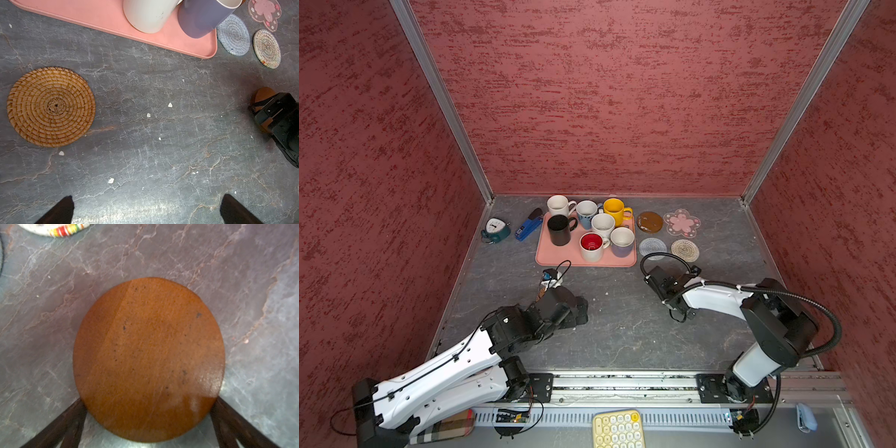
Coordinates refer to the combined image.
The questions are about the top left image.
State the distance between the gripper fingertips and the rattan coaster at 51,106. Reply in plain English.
7.5 inches away.
